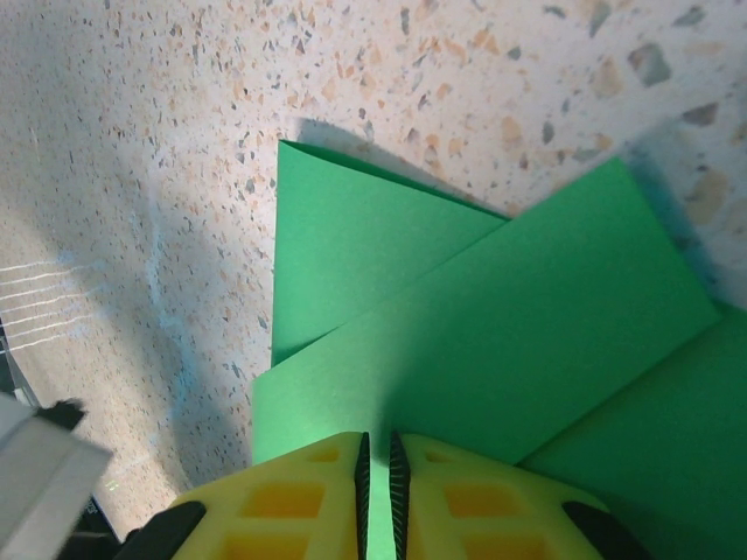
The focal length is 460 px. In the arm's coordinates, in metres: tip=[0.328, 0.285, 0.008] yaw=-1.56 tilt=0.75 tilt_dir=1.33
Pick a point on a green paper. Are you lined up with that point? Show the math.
Green paper: at (662, 452)
Going straight down, the gripper lands at: (383, 453)
Error right in the image ≈ 0.047 m
Error up in the image ≈ 0.021 m
Image right, in the arm's axes = (cos(yaw), sin(yaw)) = (cos(-1.56), sin(-1.56)) = (0.011, -1.000)
Image up, in the arm's axes = (-sin(yaw), cos(yaw)) = (1.000, 0.011)
Move = error right × image right + error up × image up = 0.047 × (0.011, -1.000) + 0.021 × (1.000, 0.011) = (0.022, -0.047) m
New position = tip + move = (0.328, 0.285) + (0.022, -0.047) = (0.350, 0.238) m
Length of the move = √(0.022² + (-0.047)²) = 0.052 m
Lined up (within 0.02 m)? 0.052 ≥ 0.02, so no
